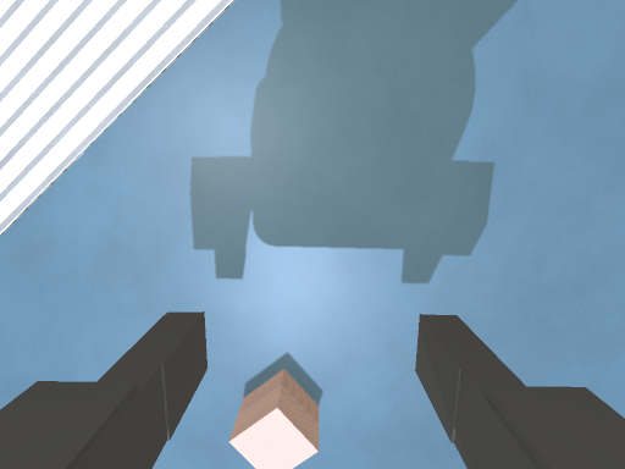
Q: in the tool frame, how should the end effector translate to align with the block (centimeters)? Left by 1.4 cm and down by 4.8 cm
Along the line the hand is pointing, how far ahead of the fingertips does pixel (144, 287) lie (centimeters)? 4.6 cm
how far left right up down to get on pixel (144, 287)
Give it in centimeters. Left by 7.9 cm and up by 0.2 cm
